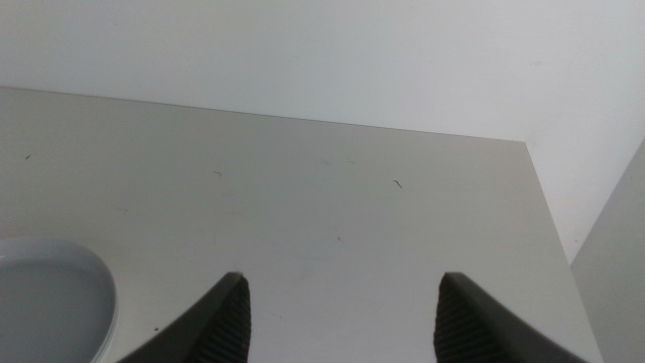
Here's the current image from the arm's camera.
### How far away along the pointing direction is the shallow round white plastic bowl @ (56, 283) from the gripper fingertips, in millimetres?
About 243 millimetres

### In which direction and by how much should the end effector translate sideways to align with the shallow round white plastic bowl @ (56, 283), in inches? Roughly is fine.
9 inches left

